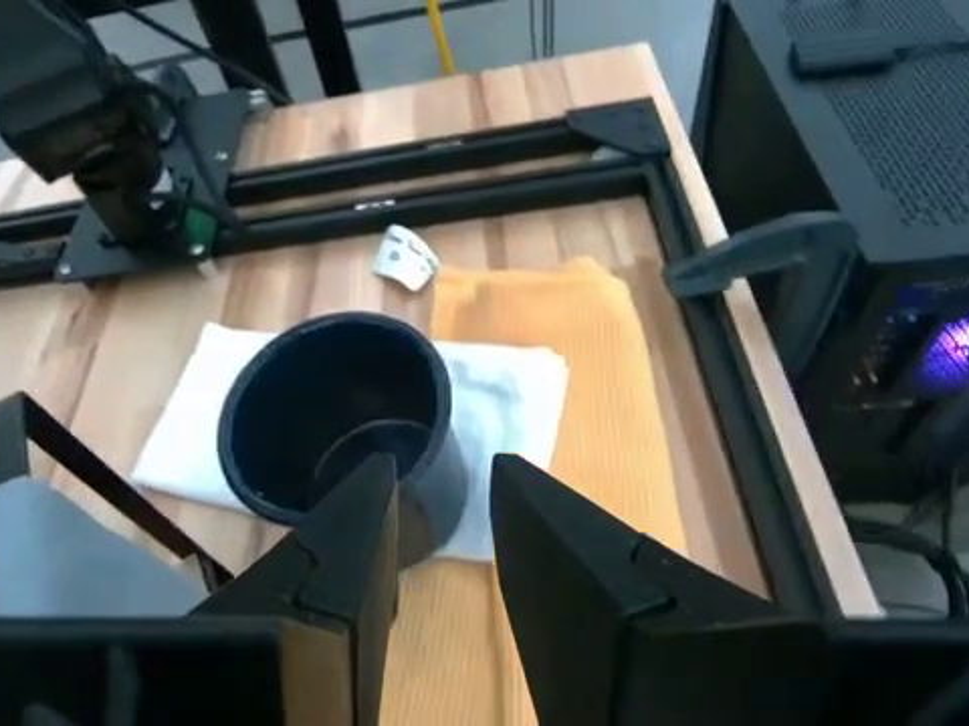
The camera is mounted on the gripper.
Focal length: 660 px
- Give the up/down error between the gripper's forward axis and the black frame rail at pixel [618, 128], measured in the wrist camera view. In metres, please.
= up by 0.052
- Given the gripper's current pointing direction, how far ahead of the fingertips is the black frame rail at pixel [618, 128] (metres)?
= 0.393
- Compute the lateral displacement of the black cup at pixel [340, 394] from the center of the fingertips. In metres, please.
= left by 0.036
- Would you say the black frame rail at pixel [618, 128] is left or right of the gripper?
= right
